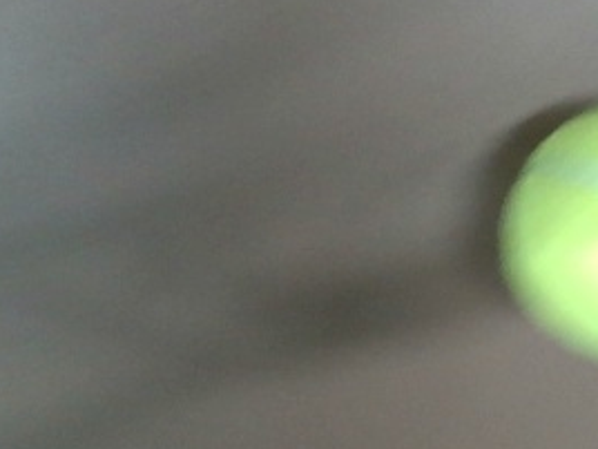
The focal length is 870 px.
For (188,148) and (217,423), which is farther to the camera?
(217,423)

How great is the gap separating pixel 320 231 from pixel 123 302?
2.71 inches

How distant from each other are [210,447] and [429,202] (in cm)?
11.8

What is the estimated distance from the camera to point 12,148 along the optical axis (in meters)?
0.278

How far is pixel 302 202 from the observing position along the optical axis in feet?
0.900

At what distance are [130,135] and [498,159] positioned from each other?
11.2 cm

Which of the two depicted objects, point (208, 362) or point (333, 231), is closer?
point (333, 231)

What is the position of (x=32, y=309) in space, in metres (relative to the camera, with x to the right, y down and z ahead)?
(-0.085, 0.027, 0.299)

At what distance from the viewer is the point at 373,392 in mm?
298

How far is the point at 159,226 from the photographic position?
283 millimetres

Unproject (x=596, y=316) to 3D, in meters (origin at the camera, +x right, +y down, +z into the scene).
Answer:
(0.077, 0.024, 0.217)

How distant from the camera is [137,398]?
0.309 metres

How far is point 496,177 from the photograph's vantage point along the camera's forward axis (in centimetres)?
26.4

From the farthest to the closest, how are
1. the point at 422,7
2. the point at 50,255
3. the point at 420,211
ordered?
the point at 50,255
the point at 420,211
the point at 422,7

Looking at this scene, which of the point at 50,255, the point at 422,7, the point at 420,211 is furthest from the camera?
the point at 50,255

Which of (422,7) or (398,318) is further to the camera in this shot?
(398,318)

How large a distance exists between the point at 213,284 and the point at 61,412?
73 mm

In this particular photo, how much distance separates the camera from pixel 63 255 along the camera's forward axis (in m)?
0.291

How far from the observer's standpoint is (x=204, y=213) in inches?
11.01

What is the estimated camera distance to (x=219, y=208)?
278 millimetres

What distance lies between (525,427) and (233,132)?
0.468ft

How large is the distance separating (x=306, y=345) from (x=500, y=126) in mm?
98

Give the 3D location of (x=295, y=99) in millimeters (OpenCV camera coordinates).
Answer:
(-1, -38, 262)
